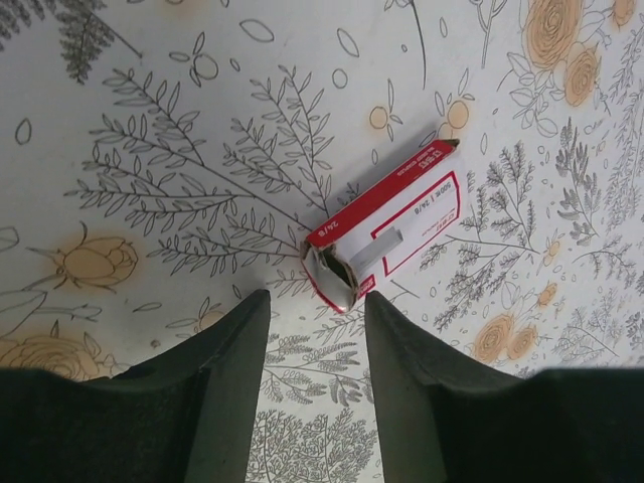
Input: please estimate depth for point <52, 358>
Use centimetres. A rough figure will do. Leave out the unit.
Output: 12
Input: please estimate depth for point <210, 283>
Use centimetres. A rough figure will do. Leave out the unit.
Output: 14
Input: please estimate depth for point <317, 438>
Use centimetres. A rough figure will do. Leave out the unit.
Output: 20
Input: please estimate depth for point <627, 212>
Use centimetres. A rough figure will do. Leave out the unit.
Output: 29
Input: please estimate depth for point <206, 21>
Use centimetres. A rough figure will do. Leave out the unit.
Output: 11
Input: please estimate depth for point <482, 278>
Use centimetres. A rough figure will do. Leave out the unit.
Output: 22
